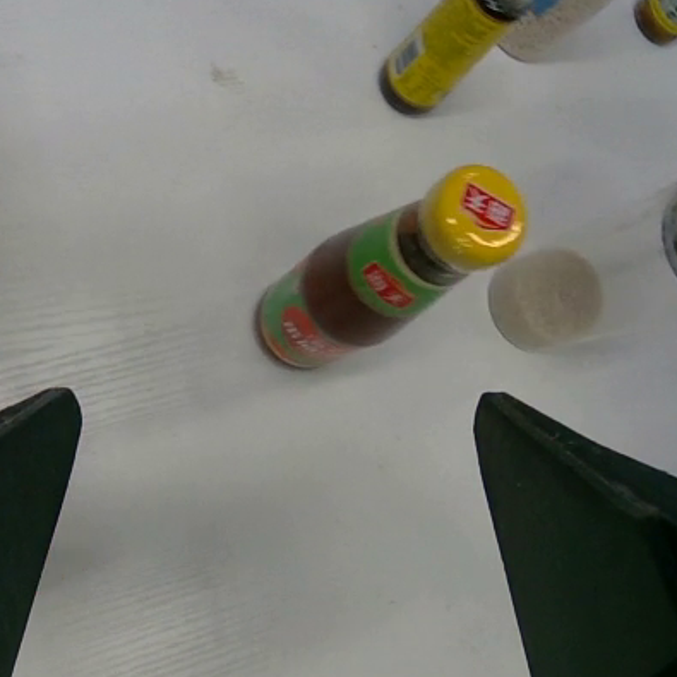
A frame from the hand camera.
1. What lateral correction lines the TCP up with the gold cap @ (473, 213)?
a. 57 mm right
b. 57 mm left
a
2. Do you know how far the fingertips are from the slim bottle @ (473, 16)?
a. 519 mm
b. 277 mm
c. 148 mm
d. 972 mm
b
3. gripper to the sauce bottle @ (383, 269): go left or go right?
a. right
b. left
a
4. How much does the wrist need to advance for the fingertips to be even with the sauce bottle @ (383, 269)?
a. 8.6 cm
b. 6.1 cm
a
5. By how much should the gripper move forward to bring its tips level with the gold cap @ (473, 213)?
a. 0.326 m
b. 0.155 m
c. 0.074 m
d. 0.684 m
c
